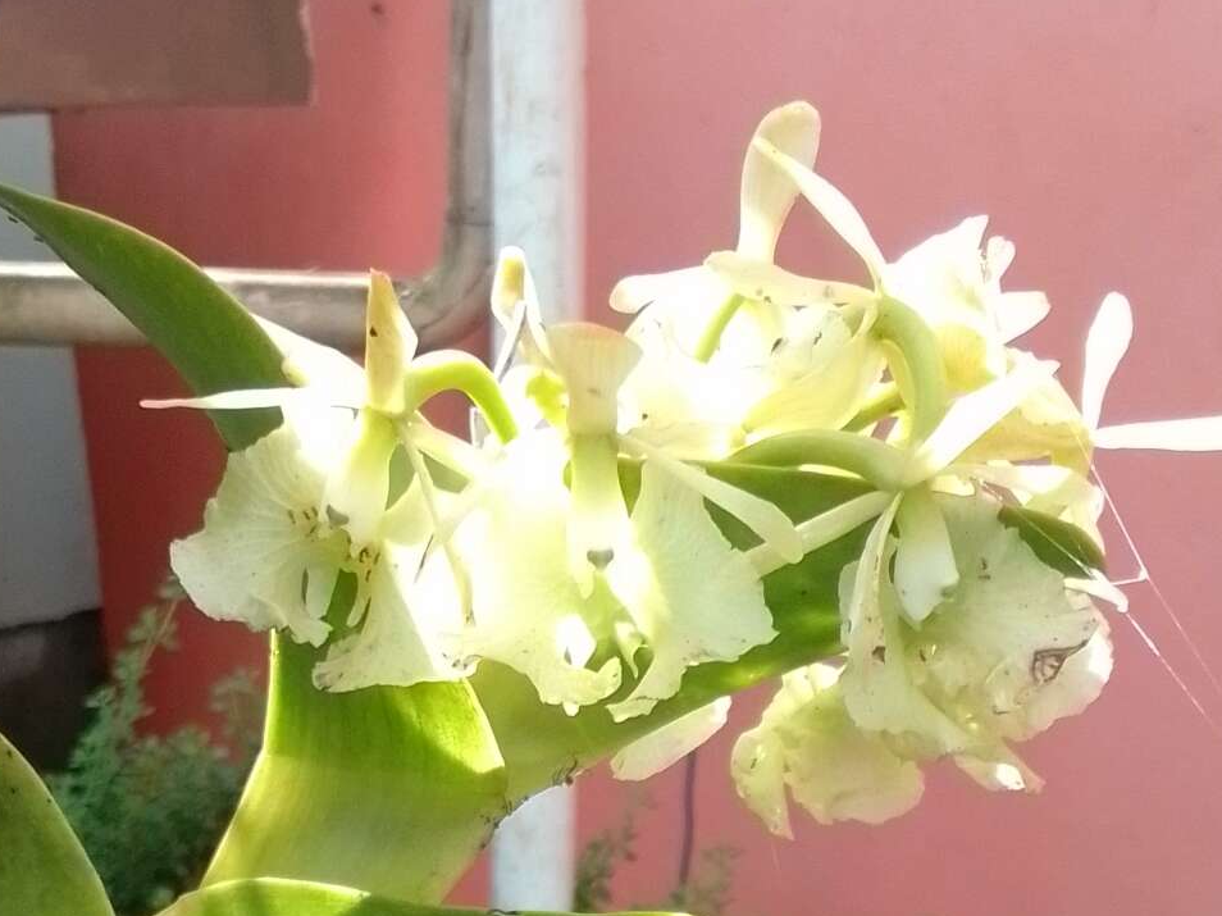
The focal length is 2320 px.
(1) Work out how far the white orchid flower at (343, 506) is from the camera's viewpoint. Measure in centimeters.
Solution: ~34.9 cm
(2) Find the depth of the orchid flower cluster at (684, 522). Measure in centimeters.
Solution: ~34.2 cm
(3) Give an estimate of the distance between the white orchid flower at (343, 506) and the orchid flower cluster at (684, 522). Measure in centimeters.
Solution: ~5.1 cm
